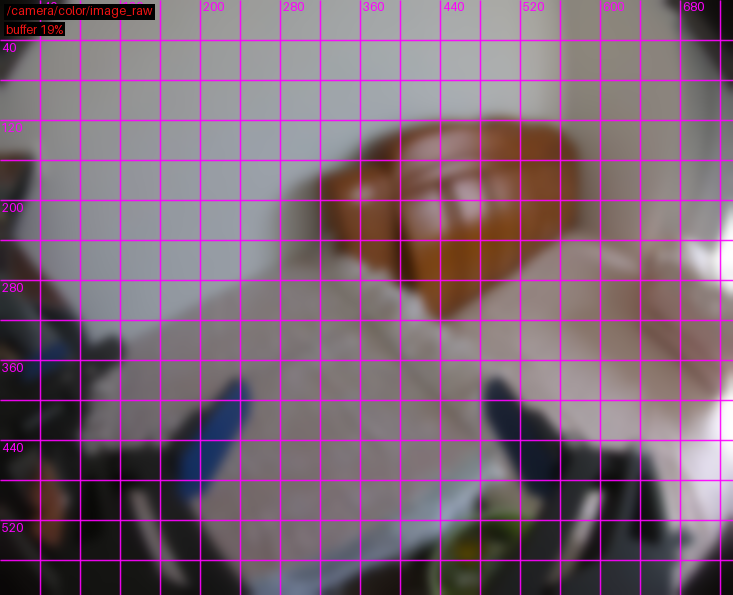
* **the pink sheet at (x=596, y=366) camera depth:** 66 cm.
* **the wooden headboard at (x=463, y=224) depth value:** 74 cm.
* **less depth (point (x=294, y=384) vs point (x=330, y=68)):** Point (x=294, y=384).
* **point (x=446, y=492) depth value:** 28 cm.
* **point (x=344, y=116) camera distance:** 57 cm.
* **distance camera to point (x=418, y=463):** 30 cm.
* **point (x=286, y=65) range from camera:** 44 cm.
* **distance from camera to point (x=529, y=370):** 71 cm.
